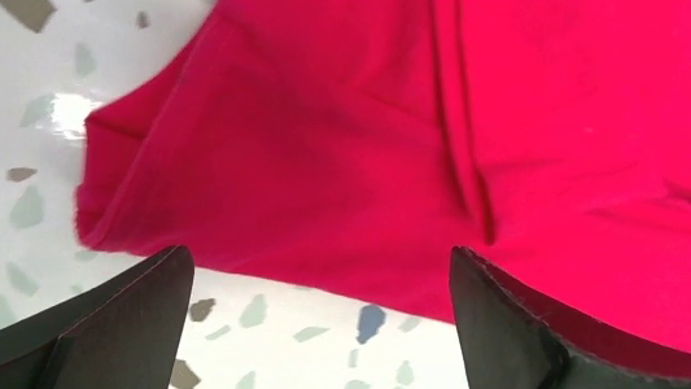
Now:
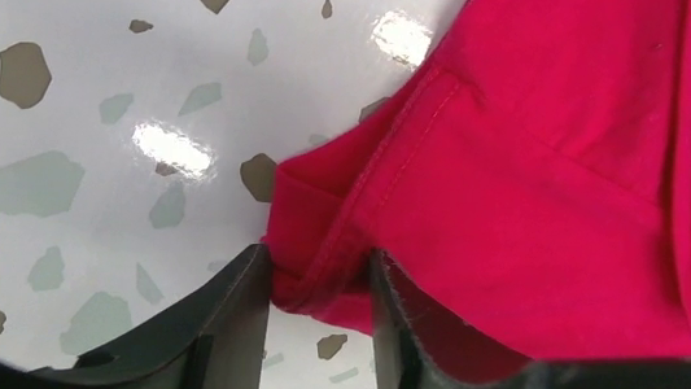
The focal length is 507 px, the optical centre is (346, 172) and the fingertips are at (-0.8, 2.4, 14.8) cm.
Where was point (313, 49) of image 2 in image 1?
[135, 57]
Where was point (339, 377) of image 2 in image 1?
[213, 335]
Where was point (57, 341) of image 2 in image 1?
out of view
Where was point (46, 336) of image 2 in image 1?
out of view
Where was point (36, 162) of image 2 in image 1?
out of view
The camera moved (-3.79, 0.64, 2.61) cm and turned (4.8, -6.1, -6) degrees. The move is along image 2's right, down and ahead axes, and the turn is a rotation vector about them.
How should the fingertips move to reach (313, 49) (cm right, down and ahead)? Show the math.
Same point in image 1: (135, 57)
Lens distortion: small
Without the rotation = (135, 57) rotated by (-4.8, 6.1, 6) degrees = (209, 87)
Disparity in x = 209 - 313 = -104 px
Pixels from centre = 209 - 346 = -137 px
Depth = (focal length × move right - pixels from centre × move ahead) / disparity = (507 × (-3.79) - (-137) × 2.61) / (-104) = (-1921.53 - (-357.57)) / (-104) = -1563.96 / (-104) = 15.0 cm
Right of the camera = (x - centre x) × depth / focal length = (313 - 346) × 15.0 / 507 = -1.0 cm
Down from the camera = (y - centre y) × depth / focal length = (49 - 172) × 15.0 / 507 = -3.6 cm
From the fingertips = (right, down, depth) - fingertips = (-1.0, -3.6, 15.0) - (-0.8, 2.4, 14.8) = (-0.2, -6.0, 0.2) cm
Is that point where the fingertips would close? no
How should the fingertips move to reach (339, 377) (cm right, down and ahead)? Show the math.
Same point in image 1: (213, 335)
Lens distortion: small
Without the rotation = (213, 335) rotated by (-4.8, 6.1, 6) degrees = (248, 366)
Disparity in x = 248 - 339 = -91 px
Pixels from centre = 248 - 346 = -98 px
Depth = (focal length × move right - pixels from centre × move ahead) / disparity = (507 × (-3.79) - (-98) × 2.61) / (-91) = (-1921.53 - (-255.78)) / (-91) = -1665.75 / (-91) = 18.3 cm
Right of the camera = (x - centre x) × depth / focal length = (339 - 346) × 18.3 / 507 = -0.3 cm
Down from the camera = (y - centre y) × depth / focal length = (377 - 172) × 18.3 / 507 = 7.4 cm
From the fingertips = (right, down, depth) - fingertips = (-0.3, 7.4, 18.3) - (-0.8, 2.4, 14.8) = (0.5, 5.0, 3.5) cm
Is that point where the fingertips would close? no
